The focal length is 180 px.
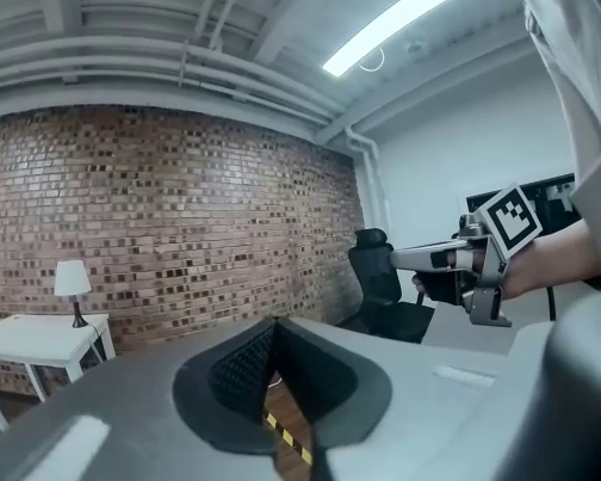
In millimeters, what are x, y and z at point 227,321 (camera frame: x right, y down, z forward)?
(-577, 668, 1313)

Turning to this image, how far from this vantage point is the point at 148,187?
3.258 feet

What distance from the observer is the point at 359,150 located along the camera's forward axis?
2.264 meters

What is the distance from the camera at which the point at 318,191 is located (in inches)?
84.01

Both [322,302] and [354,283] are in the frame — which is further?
[354,283]

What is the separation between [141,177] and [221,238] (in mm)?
780

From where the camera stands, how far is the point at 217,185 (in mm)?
1348

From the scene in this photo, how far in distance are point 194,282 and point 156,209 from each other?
61.1 cm

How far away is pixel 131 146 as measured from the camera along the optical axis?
894 millimetres

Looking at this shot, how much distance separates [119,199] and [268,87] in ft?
5.160

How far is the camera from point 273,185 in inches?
67.51

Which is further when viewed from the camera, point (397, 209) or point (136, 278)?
point (397, 209)

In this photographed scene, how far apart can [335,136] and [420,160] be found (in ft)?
3.721

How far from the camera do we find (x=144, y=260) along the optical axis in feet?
3.159

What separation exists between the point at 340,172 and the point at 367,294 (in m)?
1.739

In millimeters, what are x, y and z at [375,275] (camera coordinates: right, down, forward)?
(681, 316, 1599)

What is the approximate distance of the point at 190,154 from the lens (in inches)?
47.27

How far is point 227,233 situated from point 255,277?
17.98 inches

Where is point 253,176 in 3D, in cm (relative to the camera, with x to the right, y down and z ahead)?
(-43.4, -60.7, 157.5)

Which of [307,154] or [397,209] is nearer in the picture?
[307,154]

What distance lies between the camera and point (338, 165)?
246.9 cm

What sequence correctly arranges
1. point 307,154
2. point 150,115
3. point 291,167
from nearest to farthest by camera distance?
point 150,115, point 291,167, point 307,154

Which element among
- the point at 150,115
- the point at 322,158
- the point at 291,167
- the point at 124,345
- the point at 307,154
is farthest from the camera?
the point at 322,158
